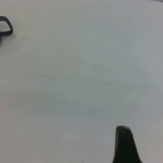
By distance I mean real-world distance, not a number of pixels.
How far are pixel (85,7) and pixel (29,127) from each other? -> About 424 mm
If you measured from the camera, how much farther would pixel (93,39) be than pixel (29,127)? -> About 144 mm
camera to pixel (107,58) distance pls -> About 581 mm
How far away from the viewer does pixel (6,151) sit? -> About 440 mm
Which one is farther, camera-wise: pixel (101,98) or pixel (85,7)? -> Pixel (85,7)
